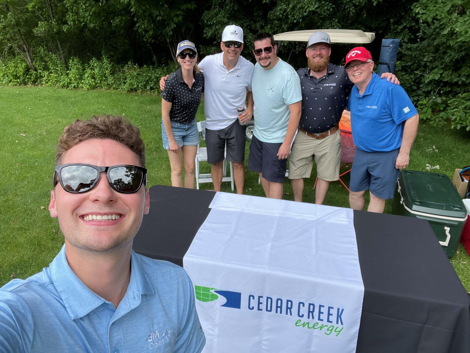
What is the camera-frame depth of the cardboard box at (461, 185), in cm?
479.7
